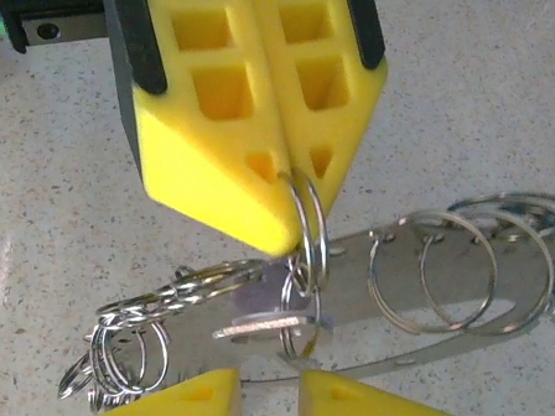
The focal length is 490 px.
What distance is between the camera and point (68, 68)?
1.253ft

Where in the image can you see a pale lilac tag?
[268,313]

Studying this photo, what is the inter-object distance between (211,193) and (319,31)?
40 millimetres

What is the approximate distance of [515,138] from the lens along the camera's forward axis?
428 mm

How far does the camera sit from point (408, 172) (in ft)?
1.278

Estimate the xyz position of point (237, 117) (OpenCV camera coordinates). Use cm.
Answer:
(-0.8, -1.8, 9.6)

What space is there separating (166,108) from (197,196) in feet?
0.063

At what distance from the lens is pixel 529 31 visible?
505 mm

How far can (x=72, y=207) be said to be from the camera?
32.5 cm

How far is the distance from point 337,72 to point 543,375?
315 mm

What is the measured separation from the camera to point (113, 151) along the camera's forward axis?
35.2cm

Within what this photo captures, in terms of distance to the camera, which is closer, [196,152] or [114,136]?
[196,152]

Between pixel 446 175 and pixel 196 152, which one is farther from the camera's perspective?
pixel 446 175

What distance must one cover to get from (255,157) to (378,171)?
0.309 meters

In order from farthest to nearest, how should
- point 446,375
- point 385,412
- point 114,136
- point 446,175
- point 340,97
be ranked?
point 446,175 > point 114,136 > point 446,375 > point 340,97 > point 385,412

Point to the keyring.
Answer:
(321,243)

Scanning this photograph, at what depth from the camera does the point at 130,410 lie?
0.235 ft

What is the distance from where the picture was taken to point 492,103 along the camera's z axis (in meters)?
0.444

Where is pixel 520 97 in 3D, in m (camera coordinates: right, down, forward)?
(0.226, -0.103, 0.455)
